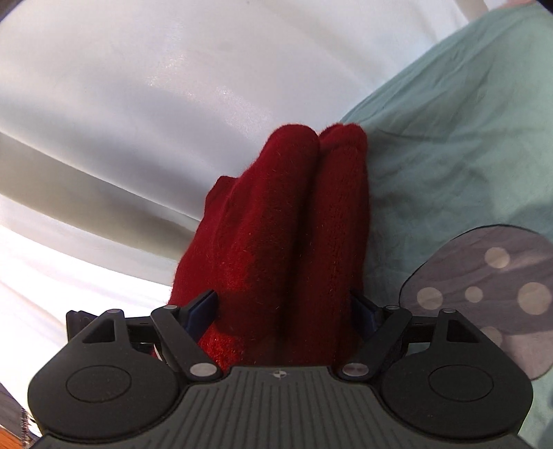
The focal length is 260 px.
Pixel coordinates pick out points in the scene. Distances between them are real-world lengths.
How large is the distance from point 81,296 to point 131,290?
0.201 m

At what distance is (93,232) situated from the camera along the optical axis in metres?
0.393

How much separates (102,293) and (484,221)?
84.6cm

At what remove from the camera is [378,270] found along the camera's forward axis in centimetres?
16.5

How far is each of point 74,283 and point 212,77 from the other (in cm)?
69.7

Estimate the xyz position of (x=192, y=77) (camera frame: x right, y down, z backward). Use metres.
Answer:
(-0.102, -0.189, -0.254)

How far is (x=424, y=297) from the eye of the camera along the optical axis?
0.421ft

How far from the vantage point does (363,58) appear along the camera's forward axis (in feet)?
0.790

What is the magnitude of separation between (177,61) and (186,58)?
13 millimetres

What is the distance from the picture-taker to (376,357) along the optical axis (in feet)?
0.201

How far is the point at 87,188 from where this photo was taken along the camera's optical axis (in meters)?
0.351

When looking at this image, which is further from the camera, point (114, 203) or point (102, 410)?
point (114, 203)

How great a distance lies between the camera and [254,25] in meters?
0.207

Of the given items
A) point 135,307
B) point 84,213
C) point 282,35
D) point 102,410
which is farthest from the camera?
point 135,307

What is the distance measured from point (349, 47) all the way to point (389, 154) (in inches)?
6.13

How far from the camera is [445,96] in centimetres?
14.7

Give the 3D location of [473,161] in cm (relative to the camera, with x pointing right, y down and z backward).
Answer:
(12.1, -4.6, -12.1)

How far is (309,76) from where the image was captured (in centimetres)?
26.5

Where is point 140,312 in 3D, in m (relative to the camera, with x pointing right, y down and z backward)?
(-0.455, 0.250, -0.742)

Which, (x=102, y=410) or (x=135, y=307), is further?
(x=135, y=307)

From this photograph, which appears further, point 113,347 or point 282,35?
point 282,35

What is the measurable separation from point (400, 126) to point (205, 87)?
0.225 meters

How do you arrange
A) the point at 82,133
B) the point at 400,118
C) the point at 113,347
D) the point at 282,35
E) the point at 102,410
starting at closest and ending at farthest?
the point at 102,410 → the point at 113,347 → the point at 400,118 → the point at 282,35 → the point at 82,133
